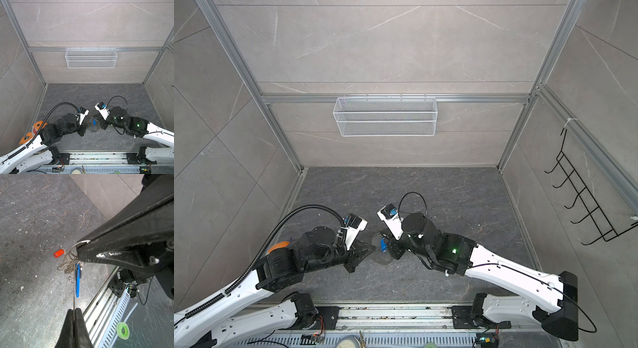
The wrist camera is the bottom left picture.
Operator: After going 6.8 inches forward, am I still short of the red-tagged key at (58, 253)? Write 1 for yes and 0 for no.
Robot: 1
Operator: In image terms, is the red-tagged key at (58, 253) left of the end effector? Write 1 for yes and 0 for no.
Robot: 1
